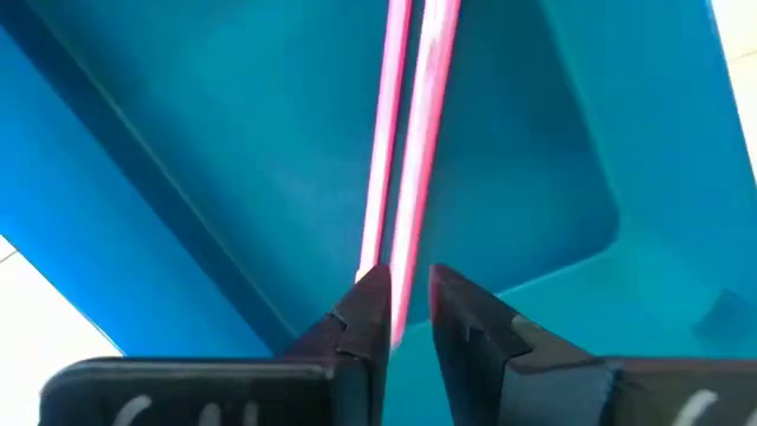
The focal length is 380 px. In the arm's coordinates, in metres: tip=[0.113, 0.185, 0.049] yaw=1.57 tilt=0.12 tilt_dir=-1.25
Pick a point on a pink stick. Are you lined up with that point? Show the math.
Pink stick: at (429, 90)
Going straight down, the gripper lands at: (421, 208)
Error right in the image ≈ 0.001 m
Error up in the image ≈ 0.049 m
Image right, in the arm's axes = (cos(yaw), sin(yaw)) = (cos(1.57), sin(1.57)) = (0.001, 1.000)
Image up, in the arm's axes = (-sin(yaw), cos(yaw)) = (-1.000, 0.001)
Move = error right · image right + error up · image up = 0.001 · (0.001, 1.000) + 0.049 · (-1.000, 0.001) = (-0.049, 0.001) m
Goal = tip + move = (0.113, 0.185) + (-0.049, 0.001) = (0.064, 0.186) m
Length of the move = √((-0.049)² + 0.001²) = 0.049 m
Lined up (within 0.02 m)? 0.049 ≥ 0.02, so no
